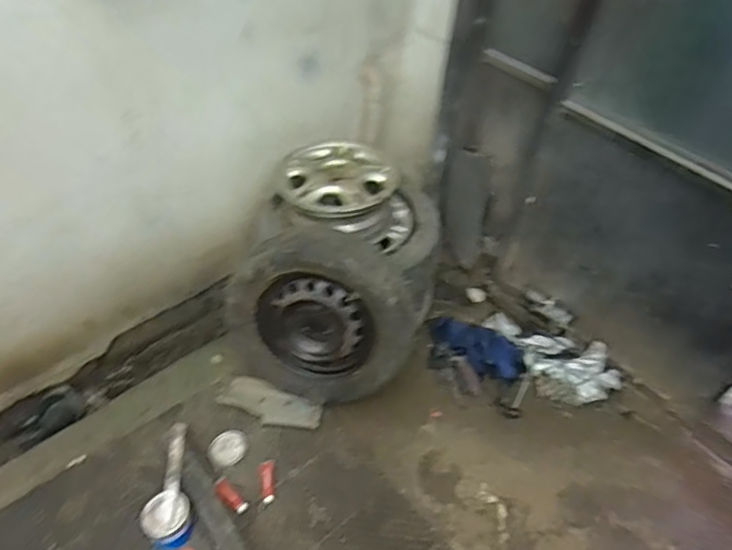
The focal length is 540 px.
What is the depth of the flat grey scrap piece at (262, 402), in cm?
169.1
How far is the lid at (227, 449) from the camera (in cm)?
161.9
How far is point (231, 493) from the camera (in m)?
1.502
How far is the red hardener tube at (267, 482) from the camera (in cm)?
155.0
